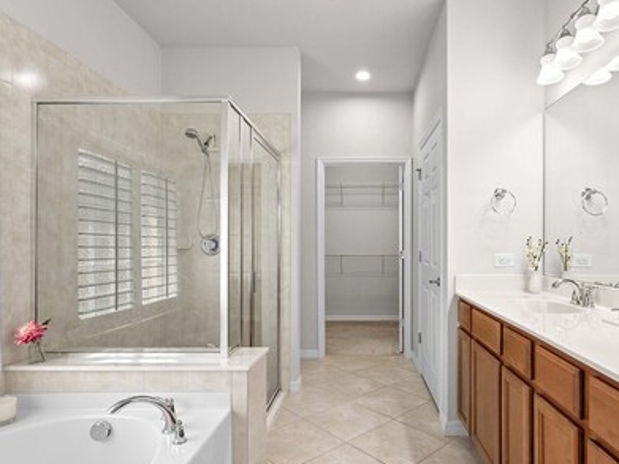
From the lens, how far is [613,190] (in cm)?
178

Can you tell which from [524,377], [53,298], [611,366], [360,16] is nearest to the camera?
[611,366]

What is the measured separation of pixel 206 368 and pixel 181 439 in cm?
38

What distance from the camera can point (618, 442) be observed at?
885 mm

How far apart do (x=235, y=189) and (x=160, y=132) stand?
1.62ft

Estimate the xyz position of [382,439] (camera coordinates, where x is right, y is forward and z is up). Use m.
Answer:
(0.45, 2.35, -1.25)

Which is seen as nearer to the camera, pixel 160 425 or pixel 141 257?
pixel 160 425

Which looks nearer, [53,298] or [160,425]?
[160,425]

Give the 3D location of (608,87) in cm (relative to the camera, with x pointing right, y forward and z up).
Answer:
(143, 182, 68)

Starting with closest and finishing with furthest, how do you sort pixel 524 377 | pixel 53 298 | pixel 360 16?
1. pixel 524 377
2. pixel 53 298
3. pixel 360 16

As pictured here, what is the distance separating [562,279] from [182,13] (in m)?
2.99

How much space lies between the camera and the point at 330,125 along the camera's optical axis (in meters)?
4.33

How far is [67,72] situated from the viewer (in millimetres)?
2381

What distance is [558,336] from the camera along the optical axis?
48.6 inches

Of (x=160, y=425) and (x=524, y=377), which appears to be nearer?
(x=524, y=377)

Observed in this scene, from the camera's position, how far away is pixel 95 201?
7.54 ft

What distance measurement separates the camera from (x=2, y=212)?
1.94 metres

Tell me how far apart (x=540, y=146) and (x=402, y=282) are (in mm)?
1980

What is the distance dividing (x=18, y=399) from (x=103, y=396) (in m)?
0.37

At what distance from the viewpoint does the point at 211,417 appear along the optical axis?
69.1 inches

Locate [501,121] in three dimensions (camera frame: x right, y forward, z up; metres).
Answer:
(1.20, 2.42, 0.68)

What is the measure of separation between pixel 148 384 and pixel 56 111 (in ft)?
4.60

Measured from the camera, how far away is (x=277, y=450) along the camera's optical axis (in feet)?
7.53
